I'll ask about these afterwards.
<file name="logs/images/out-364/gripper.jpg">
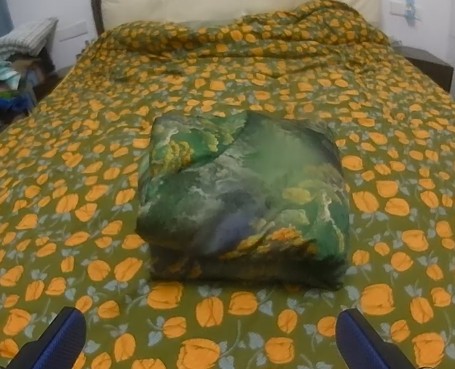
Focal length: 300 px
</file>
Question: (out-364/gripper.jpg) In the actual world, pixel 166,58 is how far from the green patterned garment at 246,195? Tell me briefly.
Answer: approx 1.18 metres

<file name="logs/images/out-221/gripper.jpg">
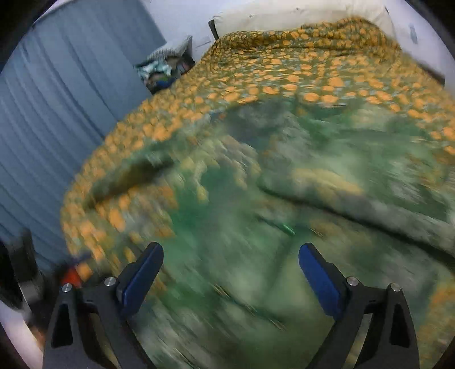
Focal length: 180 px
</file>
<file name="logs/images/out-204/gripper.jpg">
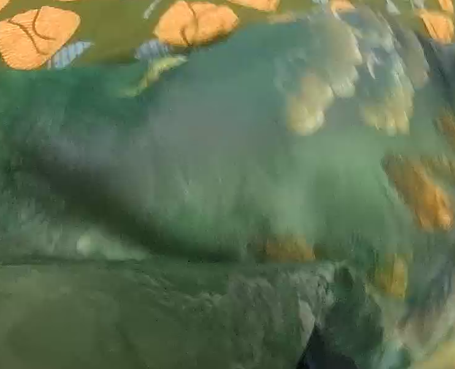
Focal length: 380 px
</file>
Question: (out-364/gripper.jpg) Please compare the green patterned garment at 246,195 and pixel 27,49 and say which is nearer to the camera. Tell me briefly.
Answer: Closer: the green patterned garment at 246,195

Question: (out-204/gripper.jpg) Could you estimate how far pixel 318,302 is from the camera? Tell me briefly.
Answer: I'd estimate 0.09 metres.

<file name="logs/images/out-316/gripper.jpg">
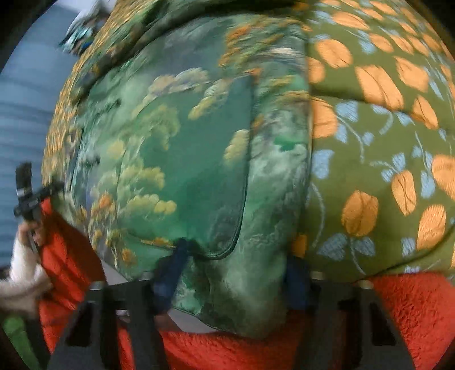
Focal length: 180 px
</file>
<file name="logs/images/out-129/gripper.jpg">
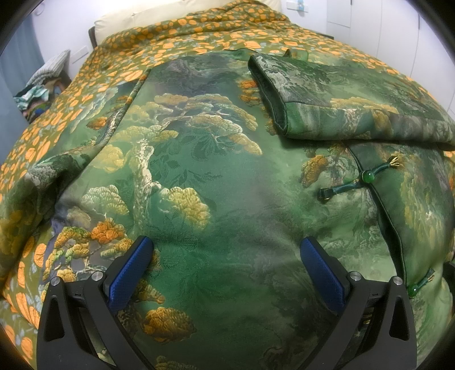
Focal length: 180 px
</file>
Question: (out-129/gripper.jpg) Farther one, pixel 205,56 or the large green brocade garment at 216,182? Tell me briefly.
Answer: Probably pixel 205,56.

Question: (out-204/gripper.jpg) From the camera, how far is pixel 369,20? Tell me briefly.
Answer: Approximately 0.15 metres.

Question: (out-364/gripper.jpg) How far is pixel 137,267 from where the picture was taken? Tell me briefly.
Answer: Close to 0.40 metres.

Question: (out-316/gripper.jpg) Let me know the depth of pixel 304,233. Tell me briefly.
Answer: It's 0.09 metres away.

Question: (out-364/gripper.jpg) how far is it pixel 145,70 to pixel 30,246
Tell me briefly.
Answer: roughly 1.00 metres

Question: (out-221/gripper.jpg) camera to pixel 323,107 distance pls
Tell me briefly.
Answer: Maybe 0.26 metres.

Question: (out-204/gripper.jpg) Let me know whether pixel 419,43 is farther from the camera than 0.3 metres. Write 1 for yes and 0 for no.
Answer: 0

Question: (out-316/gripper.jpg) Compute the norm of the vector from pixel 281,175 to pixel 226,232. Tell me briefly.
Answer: Around 0.04 metres.

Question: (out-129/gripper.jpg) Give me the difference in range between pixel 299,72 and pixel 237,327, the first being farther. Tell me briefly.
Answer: by 0.06 metres

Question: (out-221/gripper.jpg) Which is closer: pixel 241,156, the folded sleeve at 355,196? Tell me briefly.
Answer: It's the folded sleeve at 355,196.

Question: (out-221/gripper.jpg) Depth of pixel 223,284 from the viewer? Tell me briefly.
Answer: That's 0.17 metres.

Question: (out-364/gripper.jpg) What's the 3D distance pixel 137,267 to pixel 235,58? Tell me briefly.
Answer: Best guess: 1.08 metres.

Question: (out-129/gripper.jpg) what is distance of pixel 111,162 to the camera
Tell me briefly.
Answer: I'd estimate 0.11 metres.

